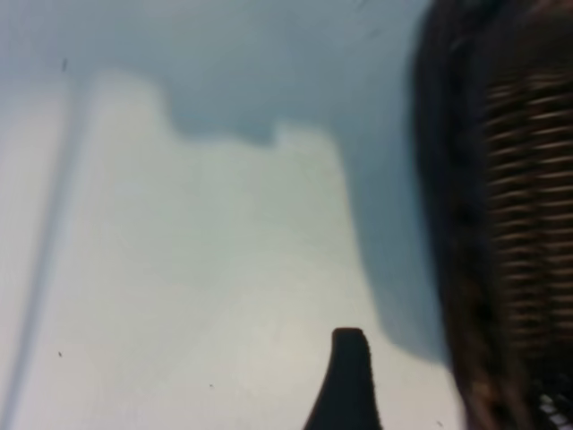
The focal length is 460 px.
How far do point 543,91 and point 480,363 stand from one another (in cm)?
12.3

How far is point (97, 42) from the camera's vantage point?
0.594ft

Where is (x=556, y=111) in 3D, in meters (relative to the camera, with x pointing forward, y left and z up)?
(0.198, -0.112, 0.039)

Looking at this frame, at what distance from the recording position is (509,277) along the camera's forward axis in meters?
0.204

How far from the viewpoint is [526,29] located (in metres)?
0.192

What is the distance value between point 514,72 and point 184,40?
136 millimetres

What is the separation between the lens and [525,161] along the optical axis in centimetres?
19.9

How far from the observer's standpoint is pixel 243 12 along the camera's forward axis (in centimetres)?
18.5

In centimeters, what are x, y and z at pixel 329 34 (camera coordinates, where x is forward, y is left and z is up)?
(19.0, -1.5, 6.9)

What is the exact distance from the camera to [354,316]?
0.210 meters

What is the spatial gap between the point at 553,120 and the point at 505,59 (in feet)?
0.110

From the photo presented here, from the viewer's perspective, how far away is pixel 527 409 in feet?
0.702

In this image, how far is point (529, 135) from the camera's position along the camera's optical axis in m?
0.198

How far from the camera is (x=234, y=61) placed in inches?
7.40

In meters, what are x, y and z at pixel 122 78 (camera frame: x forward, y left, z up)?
(0.185, 0.067, 0.049)

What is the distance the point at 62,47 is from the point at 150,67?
0.109 feet
